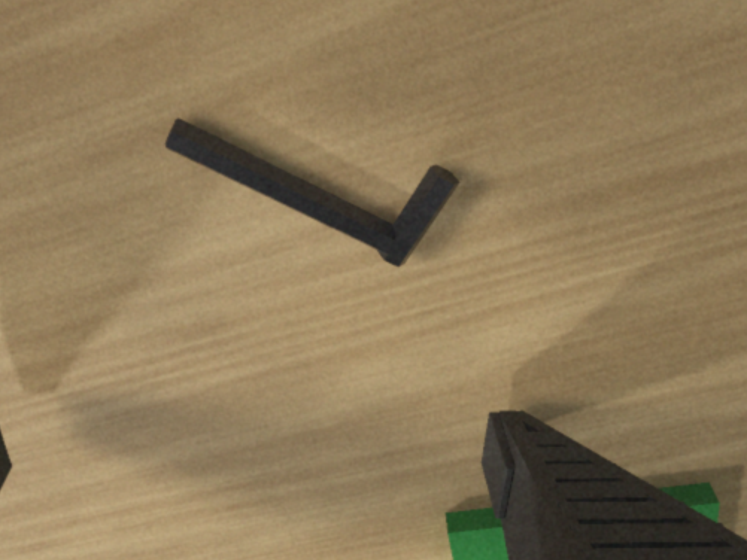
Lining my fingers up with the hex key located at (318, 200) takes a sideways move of 1.4 centimeters right.
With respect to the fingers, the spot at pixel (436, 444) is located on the right.
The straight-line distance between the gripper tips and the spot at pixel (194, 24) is 7.3 centimeters.
